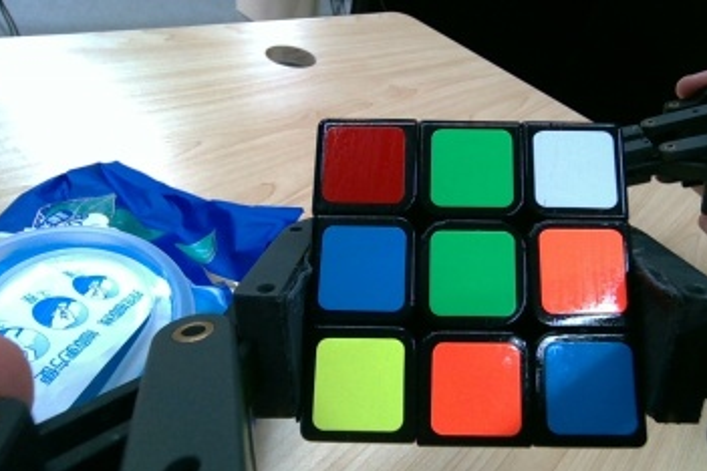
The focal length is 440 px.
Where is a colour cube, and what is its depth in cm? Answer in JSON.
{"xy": [470, 337], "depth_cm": 8.2}
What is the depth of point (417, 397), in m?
0.08
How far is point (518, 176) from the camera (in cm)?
8.9
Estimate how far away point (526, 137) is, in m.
0.09
